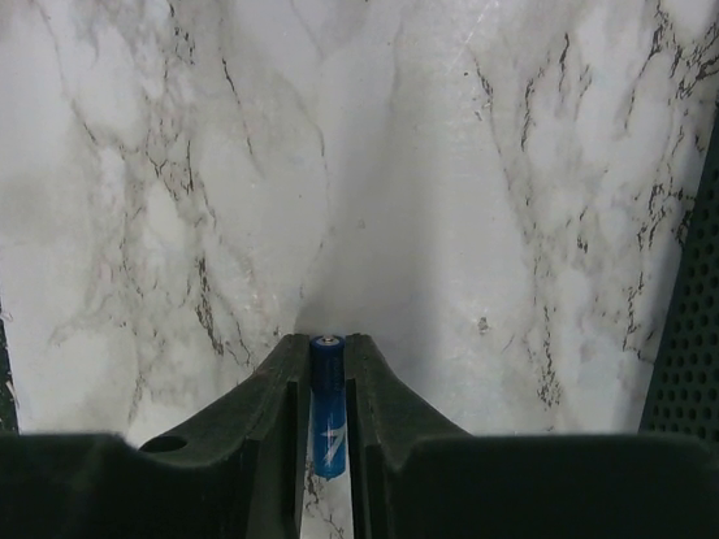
Input: Report the depth value at the point at (146, 425).
Output: Around 16.3 cm.
Input: Report the depth value at the point at (525, 392).
Output: Around 15.2 cm.
Input: Report the depth value at the point at (330, 470).
Output: Around 14.9 cm.
Input: Report the depth value at the point at (453, 227).
Output: Around 14.3 cm.
